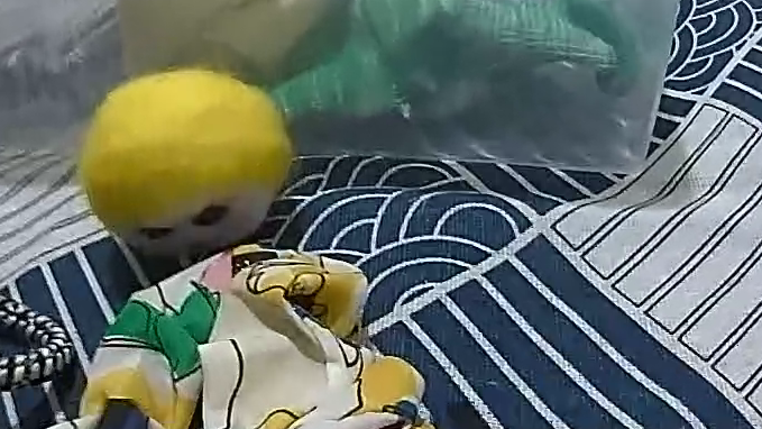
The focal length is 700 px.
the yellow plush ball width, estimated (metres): 0.043
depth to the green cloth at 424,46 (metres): 0.155
